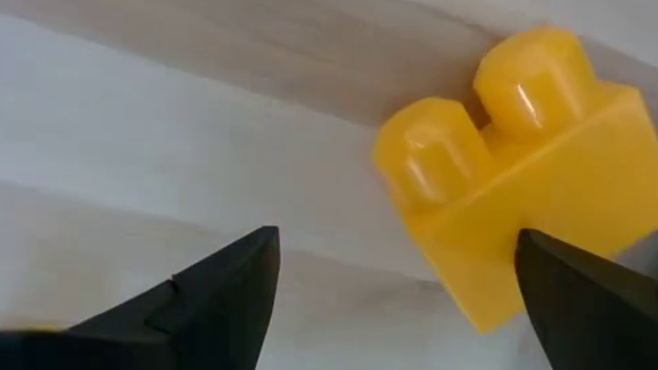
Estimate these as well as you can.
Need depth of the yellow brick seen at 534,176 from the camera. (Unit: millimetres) 102 mm
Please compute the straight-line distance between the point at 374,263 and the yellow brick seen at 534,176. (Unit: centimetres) 5.7 cm
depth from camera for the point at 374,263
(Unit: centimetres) 13.9 cm
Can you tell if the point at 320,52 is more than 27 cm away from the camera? no
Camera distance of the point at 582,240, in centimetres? 10.9 cm
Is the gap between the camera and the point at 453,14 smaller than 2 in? no
